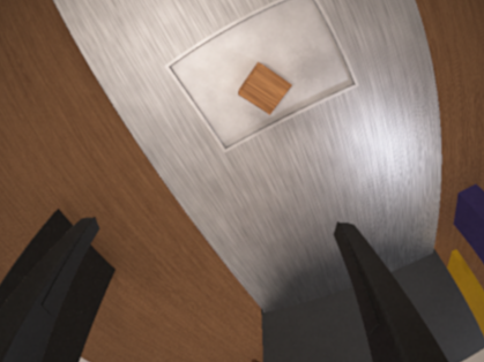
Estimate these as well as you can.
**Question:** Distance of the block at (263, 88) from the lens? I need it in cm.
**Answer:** Around 27.6 centimeters

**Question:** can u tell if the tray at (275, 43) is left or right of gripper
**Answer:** Right

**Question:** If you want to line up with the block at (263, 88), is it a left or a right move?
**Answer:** Right

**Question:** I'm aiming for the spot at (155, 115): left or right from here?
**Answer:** Left

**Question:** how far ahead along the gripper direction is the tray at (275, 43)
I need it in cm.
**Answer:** Around 29.1 centimeters

